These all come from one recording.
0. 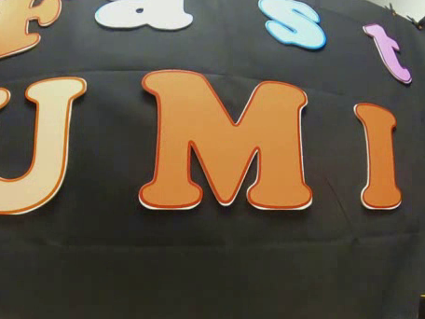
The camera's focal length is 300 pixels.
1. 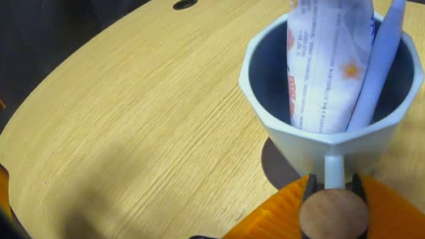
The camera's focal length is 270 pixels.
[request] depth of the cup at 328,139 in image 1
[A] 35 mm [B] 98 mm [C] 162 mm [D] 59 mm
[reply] B
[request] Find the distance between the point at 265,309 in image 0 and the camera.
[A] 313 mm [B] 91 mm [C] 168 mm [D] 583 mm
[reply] D
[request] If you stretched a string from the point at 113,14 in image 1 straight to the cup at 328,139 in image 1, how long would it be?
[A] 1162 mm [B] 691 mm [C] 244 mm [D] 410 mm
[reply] B
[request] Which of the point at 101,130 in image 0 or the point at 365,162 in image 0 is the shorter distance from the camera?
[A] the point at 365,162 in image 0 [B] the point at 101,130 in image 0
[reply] B
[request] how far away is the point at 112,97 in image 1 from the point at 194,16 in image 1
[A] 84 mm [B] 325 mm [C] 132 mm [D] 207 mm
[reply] D
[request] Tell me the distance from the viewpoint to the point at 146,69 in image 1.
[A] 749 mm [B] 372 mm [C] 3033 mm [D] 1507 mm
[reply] B
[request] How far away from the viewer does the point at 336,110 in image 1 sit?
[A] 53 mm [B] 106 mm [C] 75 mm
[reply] B
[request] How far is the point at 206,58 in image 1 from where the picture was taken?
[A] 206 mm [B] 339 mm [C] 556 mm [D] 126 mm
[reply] B
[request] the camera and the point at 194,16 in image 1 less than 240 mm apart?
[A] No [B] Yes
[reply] A
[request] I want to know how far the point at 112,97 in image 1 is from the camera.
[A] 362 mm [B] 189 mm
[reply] A
